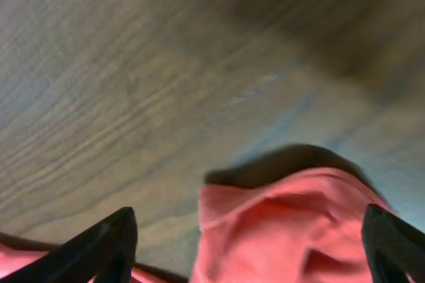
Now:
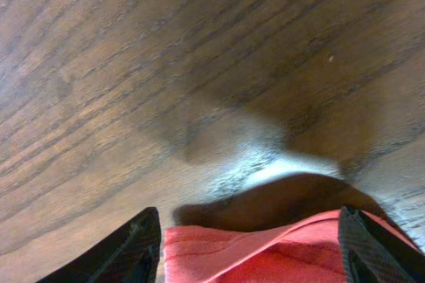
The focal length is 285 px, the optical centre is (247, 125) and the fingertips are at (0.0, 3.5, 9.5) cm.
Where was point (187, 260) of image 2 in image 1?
[214, 206]
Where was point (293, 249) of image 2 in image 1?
[288, 198]
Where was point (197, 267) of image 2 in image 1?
[221, 211]
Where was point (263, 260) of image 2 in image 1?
[266, 206]
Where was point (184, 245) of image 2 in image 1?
[212, 197]
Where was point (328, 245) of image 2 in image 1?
[315, 195]
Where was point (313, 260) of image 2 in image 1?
[305, 206]
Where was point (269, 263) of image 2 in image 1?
[271, 208]
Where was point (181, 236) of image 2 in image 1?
[210, 191]
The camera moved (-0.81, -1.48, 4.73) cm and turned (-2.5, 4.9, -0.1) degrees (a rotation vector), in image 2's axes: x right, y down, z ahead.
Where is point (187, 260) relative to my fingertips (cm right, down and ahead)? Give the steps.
In image 1: (214, 206)
Lens distortion: small
With the camera's turn undone = (214, 206) rotated by (2.5, -4.9, 0.1) degrees = (189, 194)
Disparity in y = 194 − 260 = -66 px
Pixels from centre = 194 − 125 = 69 px
Depth = (focal length × move down − pixels from centre × move ahead) / disparity = (285 × (-1.48) − 69 × 4.73) / (-66) = (-421.8 − 326.37) / (-66) = -748.17 / (-66) = 11.3 cm
Right of the camera = (x − centre x) × depth / focal length = (187 − 247) × 11.3 / 285 = -2.4 cm
Down from the camera = (y − centre y) × depth / focal length = (260 − 125) × 11.3 / 285 = 5.4 cm
Offset = (right, down, depth) − fingertips = (-2.4, 5.4, 11.3) − (0.0, 3.5, 9.5) = (-2.4, 1.9, 1.8) cm
Between the fingers? no
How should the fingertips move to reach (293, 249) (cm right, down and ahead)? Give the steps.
In image 1: (288, 198)
Lens distortion: small
With the camera's turn undone = (288, 198) rotated by (2.5, -4.9, 0.1) degrees = (263, 184)
Disparity in y = 184 − 249 = -65 px
Pixels from centre = 184 − 125 = 59 px
Depth = (focal length × move down − pixels from centre × move ahead) / disparity = (285 × (-1.48) − 59 × 4.73) / (-65) = (-421.8 − 279.07) / (-65) = -700.87 / (-65) = 10.8 cm
Right of the camera = (x − centre x) × depth / focal length = (293 − 247) × 10.8 / 285 = 1.7 cm
Down from the camera = (y − centre y) × depth / focal length = (249 − 125) × 10.8 / 285 = 4.7 cm
Offset = (right, down, depth) − fingertips = (1.7, 4.7, 10.8) − (0.0, 3.5, 9.5) = (1.7, 1.2, 1.3) cm
Between the fingers? maybe
